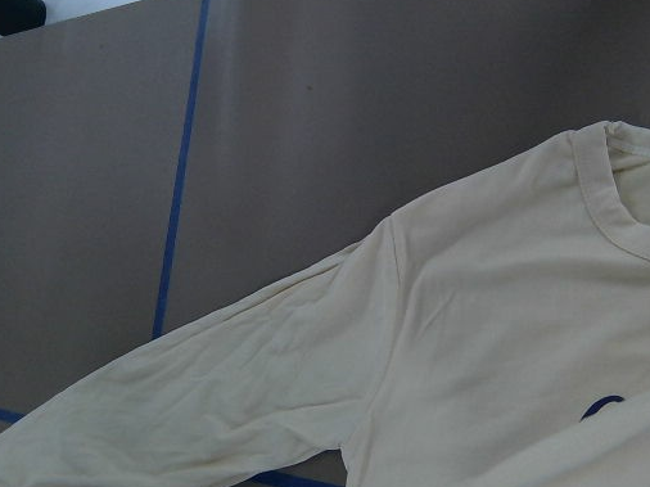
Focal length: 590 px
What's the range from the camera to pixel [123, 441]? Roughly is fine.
48 cm
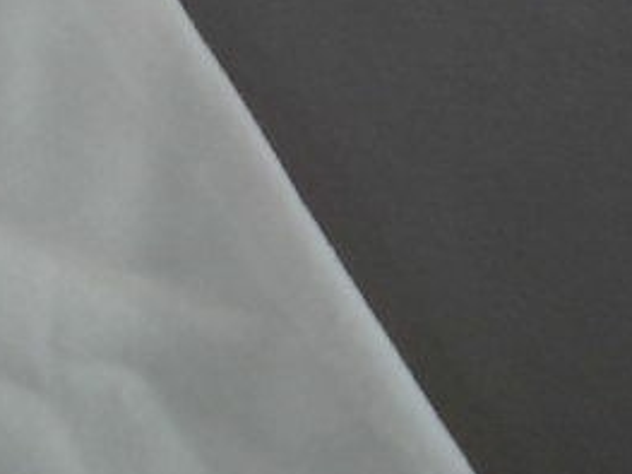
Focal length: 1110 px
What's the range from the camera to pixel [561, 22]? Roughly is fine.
15 cm
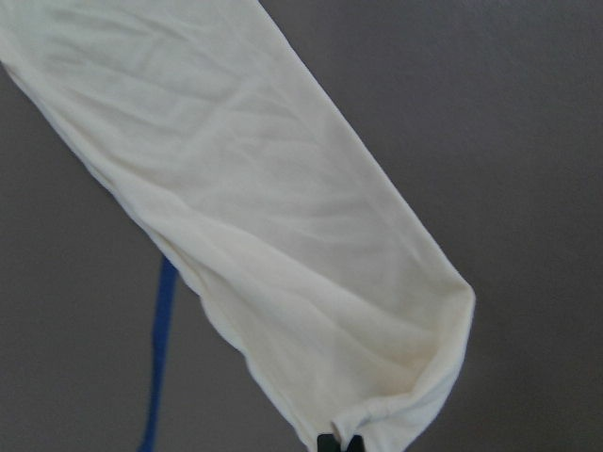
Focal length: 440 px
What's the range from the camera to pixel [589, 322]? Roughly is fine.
18 cm
